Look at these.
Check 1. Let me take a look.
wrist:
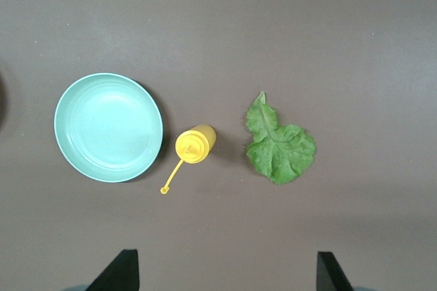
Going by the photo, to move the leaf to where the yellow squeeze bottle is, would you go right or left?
left
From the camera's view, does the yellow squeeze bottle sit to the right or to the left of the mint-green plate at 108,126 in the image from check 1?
right
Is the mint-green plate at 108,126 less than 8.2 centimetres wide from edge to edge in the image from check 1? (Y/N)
N
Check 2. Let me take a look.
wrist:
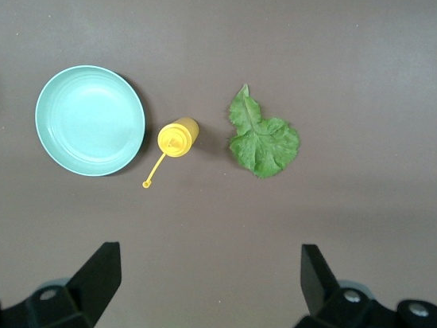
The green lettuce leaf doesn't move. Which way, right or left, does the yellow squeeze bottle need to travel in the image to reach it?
right
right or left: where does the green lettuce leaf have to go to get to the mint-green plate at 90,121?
left
